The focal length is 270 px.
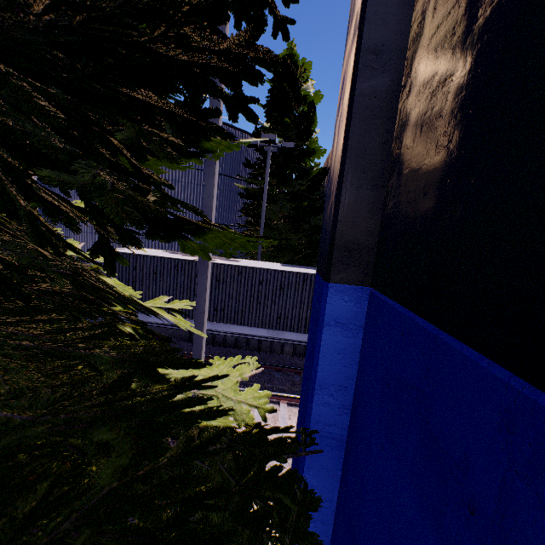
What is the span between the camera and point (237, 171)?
18.1 meters

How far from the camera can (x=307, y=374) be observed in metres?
3.61

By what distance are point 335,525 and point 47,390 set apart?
393 cm

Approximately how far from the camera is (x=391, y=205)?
265cm

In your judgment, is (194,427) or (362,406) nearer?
(194,427)

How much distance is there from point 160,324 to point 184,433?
362 inches

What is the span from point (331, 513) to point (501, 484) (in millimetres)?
3166

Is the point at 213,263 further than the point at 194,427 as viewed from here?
Yes

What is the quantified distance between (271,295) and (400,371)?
28.1 feet

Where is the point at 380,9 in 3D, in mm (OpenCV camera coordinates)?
(1048, -2555, 2650)

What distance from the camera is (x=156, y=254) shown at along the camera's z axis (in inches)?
441

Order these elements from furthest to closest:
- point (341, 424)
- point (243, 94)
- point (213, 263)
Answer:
point (213, 263) > point (341, 424) > point (243, 94)

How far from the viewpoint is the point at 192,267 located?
10.6 meters

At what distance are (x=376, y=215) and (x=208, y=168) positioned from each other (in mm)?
2883

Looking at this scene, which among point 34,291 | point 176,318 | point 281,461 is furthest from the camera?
point 176,318

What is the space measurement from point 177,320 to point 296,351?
7467 millimetres

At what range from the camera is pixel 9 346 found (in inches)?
44.8

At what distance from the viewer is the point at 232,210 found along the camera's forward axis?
18.4 m

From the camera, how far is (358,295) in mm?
3025

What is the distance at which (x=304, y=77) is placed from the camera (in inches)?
643

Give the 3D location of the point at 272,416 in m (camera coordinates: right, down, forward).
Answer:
(-0.01, 4.36, 8.23)

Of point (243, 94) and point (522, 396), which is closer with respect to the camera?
point (522, 396)

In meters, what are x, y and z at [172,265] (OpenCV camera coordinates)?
(-3.92, -0.28, 10.69)
